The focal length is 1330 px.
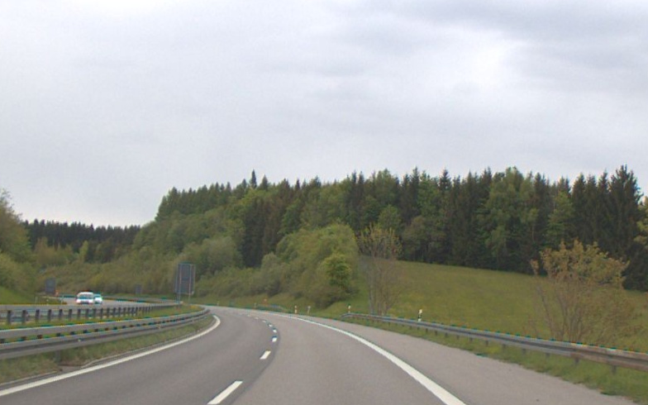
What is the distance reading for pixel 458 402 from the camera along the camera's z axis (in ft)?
67.5

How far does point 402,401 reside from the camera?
20886 millimetres

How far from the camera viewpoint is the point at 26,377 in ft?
87.2

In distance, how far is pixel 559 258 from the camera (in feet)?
214

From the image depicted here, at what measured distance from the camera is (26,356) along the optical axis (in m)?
28.8

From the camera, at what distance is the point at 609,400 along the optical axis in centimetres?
2139

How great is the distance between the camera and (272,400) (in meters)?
21.1

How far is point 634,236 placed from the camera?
142 feet
